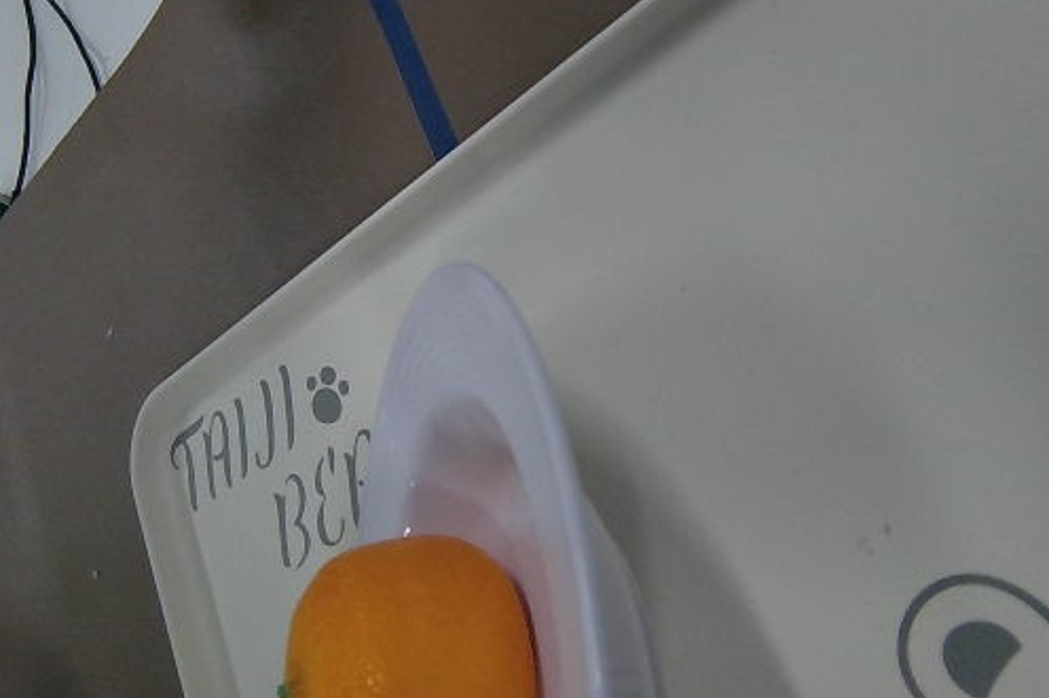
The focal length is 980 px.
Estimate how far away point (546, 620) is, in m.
0.211
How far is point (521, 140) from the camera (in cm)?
28.4
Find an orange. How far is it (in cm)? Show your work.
Pixel: (409, 692)
Opposite edges: (286, 680), (536, 680)
Size in pixels = 536 - 286 = 250 px
Real size: about 5.2 cm
Distance from the camera = focal length * real size / size in pixels = 980 * 5.2 / 250 = 20.4 cm
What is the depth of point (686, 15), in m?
0.253
